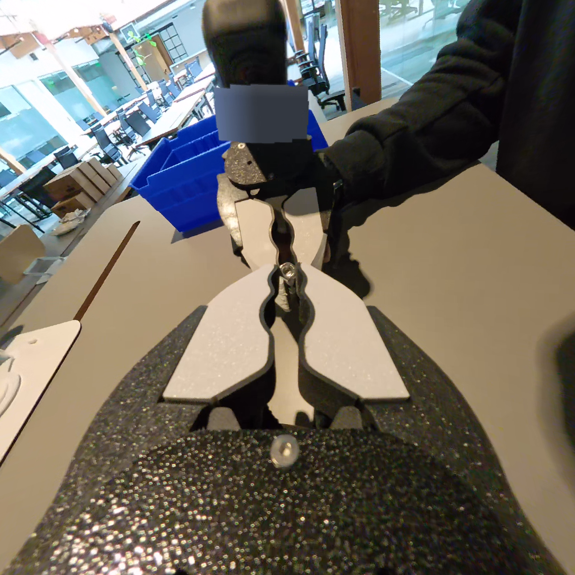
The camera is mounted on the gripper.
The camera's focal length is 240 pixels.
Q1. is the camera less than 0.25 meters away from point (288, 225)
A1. Yes

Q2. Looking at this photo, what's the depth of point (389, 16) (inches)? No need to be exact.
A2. 126 inches

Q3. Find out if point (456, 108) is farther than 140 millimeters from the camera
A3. Yes

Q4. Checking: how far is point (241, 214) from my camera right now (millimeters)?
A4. 184 millimeters

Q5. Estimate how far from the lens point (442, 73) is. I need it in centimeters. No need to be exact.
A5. 28 centimeters

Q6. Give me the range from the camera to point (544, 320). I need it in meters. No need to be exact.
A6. 0.17 meters

